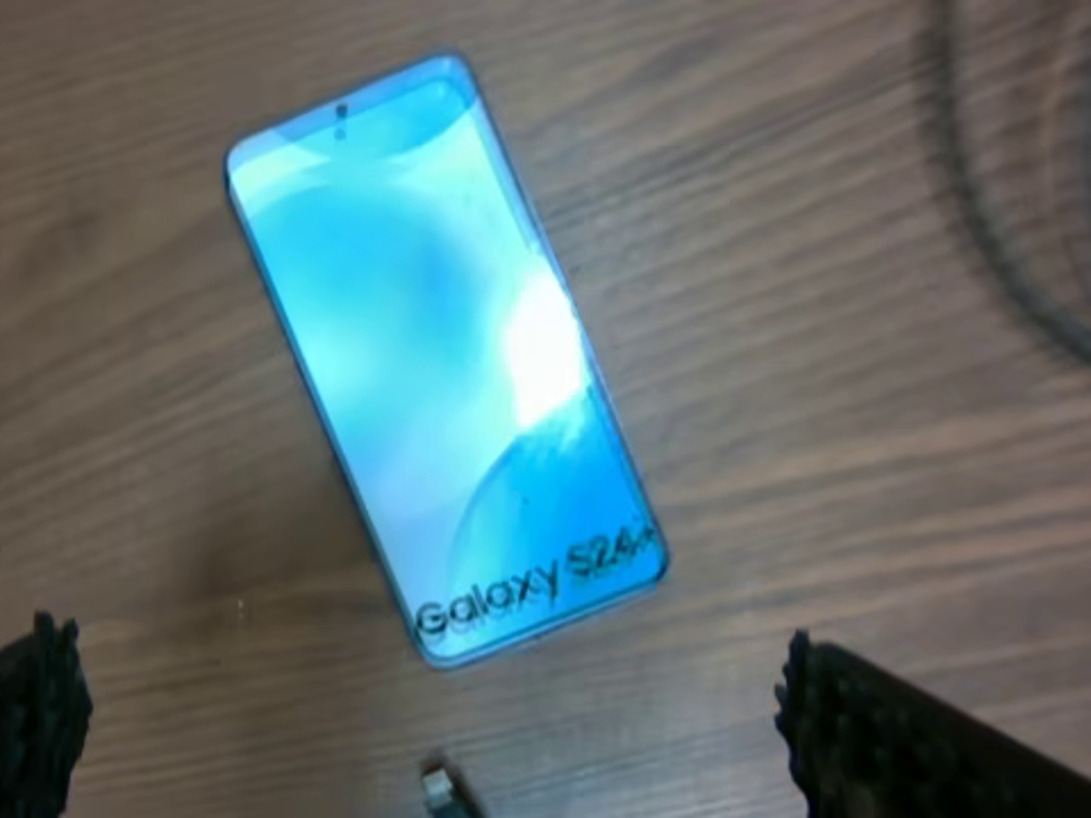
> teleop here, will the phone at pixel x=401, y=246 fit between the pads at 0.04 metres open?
no
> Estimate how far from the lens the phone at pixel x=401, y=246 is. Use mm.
approximately 202 millimetres
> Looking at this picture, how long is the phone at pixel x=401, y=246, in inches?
approximately 6.1 inches
